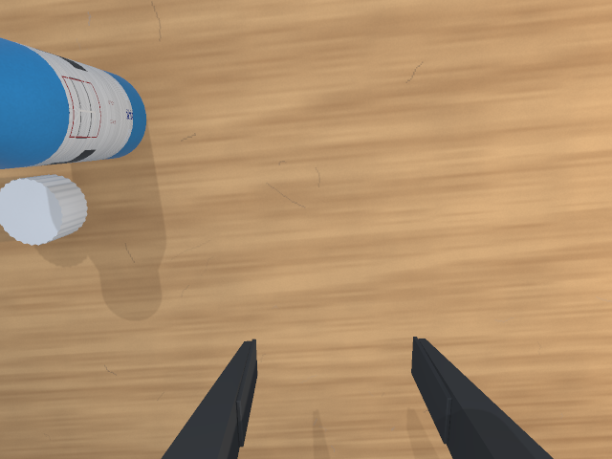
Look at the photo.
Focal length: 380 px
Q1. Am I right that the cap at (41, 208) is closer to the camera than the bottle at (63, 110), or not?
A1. no

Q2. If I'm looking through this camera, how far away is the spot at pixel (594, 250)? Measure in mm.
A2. 208 mm

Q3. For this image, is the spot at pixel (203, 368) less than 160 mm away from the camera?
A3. no

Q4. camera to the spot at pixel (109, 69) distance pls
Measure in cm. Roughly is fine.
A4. 20 cm

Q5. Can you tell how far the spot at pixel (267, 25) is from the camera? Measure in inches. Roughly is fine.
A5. 7 in

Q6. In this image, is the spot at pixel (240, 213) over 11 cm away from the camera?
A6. yes

